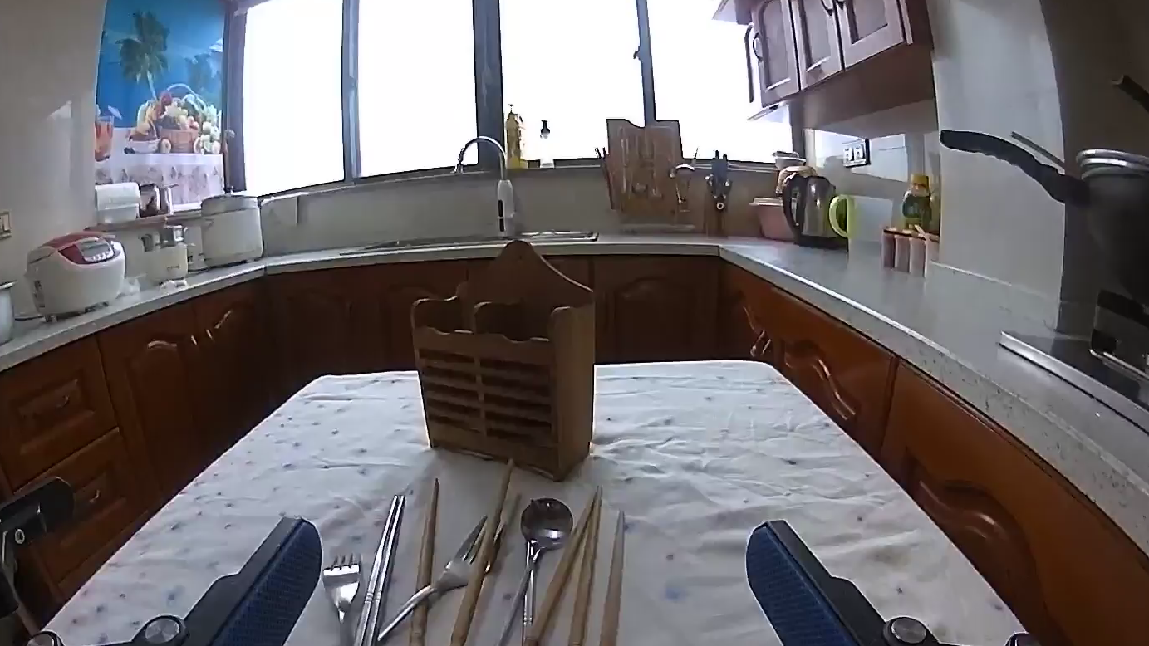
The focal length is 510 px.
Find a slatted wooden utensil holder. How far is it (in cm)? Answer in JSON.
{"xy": [503, 356], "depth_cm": 40.5}
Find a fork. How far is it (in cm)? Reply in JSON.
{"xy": [453, 574], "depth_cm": 30.2}
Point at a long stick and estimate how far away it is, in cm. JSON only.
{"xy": [536, 633], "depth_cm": 25.0}
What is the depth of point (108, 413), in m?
0.911
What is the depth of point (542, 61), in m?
1.883
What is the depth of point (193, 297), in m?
1.220
